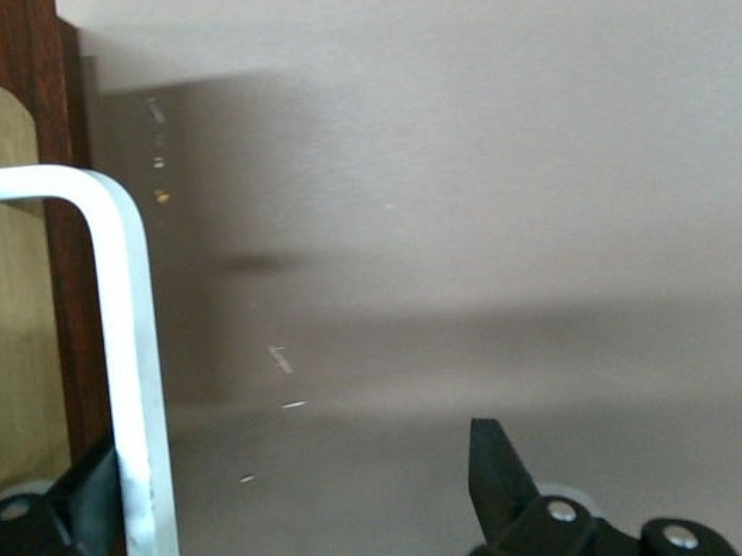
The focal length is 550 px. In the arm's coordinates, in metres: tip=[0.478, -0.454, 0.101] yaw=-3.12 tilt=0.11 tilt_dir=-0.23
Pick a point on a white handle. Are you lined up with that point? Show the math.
White handle: at (124, 346)
Going straight down, the gripper lands at: (347, 335)
Offset right in the image ≈ -0.034 m
Offset up in the image ≈ 0.037 m (measured in the arm's xy plane; from this camera angle, the point appears below the landing spot)
Image right, in the arm's axes = (cos(yaw), sin(yaw)) = (cos(-3.12), sin(-3.12)) = (-1.000, -0.022)
Image up, in the arm's axes = (-sin(yaw), cos(yaw)) = (0.022, -1.000)
Move = offset right · image right + offset up · image up = -0.034 · (-1.000, -0.022) + 0.037 · (0.022, -1.000) = (0.035, -0.036) m
Goal = tip + move = (0.478, -0.454) + (0.035, -0.036) = (0.513, -0.490) m
Length of the move = √(0.035² + (-0.036)²) = 0.050 m
Lined up (within 0.02 m)? 0.050 ≥ 0.02, so no
